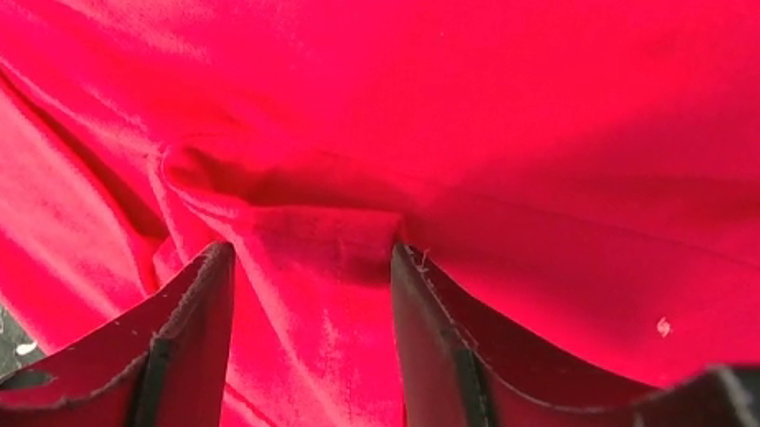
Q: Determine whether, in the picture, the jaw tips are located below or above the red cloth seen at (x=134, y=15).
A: The jaw tips appear below the red cloth seen at (x=134, y=15) in the picture.
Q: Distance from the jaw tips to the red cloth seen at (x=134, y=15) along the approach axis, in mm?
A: That'd be 70 mm.
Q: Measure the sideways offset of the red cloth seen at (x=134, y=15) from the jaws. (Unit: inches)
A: Probably 2.0 in left.
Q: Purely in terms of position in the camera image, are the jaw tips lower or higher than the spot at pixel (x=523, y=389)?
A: The jaw tips are higher in the camera image.
